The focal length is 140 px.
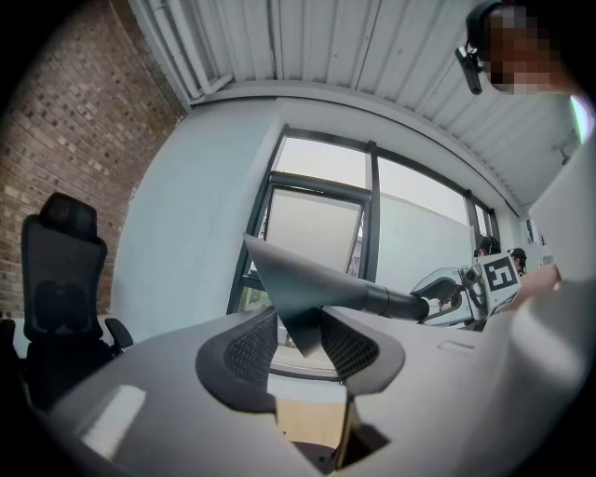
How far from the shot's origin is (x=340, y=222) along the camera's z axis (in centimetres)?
117.8

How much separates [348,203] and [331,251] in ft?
1.433

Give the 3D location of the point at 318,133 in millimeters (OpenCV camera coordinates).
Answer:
(229, -1108, 1287)

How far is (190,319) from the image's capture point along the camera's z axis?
609 mm

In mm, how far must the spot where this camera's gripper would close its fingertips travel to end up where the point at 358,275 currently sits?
991

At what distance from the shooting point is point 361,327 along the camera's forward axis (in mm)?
70

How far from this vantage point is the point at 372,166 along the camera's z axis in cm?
113.6

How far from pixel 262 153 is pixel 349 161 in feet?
2.861

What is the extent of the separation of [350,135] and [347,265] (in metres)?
1.307

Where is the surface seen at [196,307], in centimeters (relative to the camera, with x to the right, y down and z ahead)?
(-55.7, 38.8, 62.5)

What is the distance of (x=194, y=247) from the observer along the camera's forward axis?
708 mm

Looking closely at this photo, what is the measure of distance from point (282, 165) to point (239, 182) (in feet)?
2.018

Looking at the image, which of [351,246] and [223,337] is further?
[351,246]

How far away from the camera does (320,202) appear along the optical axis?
119.5 cm

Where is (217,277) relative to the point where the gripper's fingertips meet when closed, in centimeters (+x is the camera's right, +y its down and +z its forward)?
(-45.1, 16.7, 59.2)

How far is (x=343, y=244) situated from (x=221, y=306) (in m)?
1.012

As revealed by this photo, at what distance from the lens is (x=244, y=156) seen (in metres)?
0.849

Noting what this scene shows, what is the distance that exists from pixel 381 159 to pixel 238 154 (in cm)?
139.4

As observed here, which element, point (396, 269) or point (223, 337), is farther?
point (396, 269)

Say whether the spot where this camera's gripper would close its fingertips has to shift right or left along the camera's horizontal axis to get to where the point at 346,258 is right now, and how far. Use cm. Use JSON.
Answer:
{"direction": "right", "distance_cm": 40.5}

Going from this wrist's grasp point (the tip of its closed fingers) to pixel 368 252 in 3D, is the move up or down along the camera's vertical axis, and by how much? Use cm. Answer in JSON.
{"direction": "down", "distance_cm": 5.3}

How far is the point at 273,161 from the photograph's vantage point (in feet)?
3.675

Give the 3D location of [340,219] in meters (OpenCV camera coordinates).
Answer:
(0.373, -0.158, 1.182)

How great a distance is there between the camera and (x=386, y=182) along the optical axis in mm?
1204

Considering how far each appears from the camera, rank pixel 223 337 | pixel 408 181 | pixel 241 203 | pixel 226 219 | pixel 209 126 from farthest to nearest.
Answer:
pixel 408 181
pixel 209 126
pixel 241 203
pixel 226 219
pixel 223 337

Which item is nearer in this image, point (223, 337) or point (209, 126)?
point (223, 337)

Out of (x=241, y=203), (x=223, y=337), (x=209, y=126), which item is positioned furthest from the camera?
(x=209, y=126)
